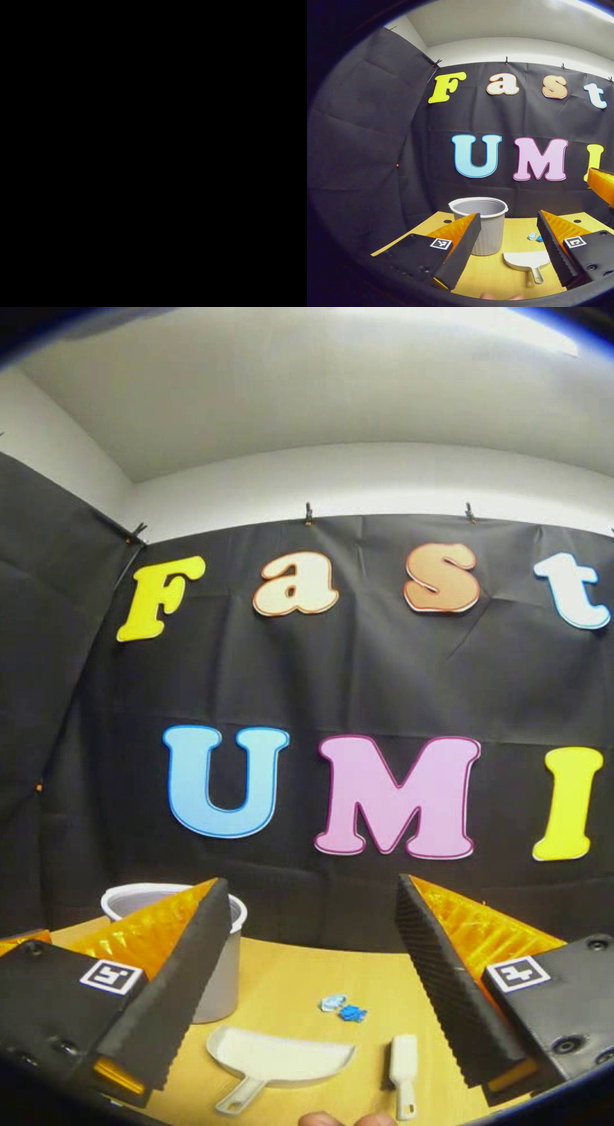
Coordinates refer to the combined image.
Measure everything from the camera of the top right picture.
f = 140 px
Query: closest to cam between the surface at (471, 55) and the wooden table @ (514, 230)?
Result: wooden table @ (514, 230)
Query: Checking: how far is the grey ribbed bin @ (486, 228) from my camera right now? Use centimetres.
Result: 41.0
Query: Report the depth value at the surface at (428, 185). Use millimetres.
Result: 991
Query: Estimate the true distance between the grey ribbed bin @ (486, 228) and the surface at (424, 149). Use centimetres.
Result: 76.1
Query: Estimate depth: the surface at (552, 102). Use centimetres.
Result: 71.5
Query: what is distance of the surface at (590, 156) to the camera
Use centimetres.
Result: 58.8
